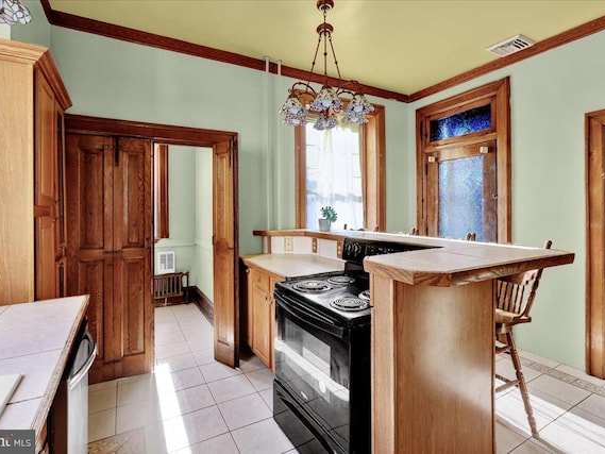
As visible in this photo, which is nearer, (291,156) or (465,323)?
(465,323)

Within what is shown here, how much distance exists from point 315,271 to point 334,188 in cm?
173

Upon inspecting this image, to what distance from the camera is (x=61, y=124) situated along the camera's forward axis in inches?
87.5

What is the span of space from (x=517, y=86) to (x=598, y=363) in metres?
2.59

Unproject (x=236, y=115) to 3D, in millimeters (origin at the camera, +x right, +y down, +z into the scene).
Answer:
(-674, -1141, 3325)

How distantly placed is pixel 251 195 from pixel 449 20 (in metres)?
2.33

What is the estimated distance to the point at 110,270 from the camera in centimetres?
276

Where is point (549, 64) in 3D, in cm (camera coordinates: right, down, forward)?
(225, -149, 298)

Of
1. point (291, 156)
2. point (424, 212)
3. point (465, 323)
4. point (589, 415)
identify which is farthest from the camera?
point (424, 212)

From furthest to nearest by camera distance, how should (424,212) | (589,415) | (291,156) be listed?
(424,212), (291,156), (589,415)

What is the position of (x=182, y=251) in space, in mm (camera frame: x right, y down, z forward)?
(-1842, 374, 4985)

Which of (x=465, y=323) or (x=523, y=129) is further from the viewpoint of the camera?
(x=523, y=129)

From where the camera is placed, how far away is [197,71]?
3.14 metres

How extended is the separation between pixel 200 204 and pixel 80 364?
3.74 metres

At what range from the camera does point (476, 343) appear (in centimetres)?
148

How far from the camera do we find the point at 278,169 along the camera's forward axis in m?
3.49

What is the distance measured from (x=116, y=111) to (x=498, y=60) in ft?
12.2

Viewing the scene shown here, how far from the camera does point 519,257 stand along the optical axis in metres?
1.37

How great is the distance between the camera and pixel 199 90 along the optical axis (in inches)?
124

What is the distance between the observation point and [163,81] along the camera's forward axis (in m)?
2.98

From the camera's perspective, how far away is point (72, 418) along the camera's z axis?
115 centimetres

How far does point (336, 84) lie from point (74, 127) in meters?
2.70

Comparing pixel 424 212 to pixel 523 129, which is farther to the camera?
pixel 424 212
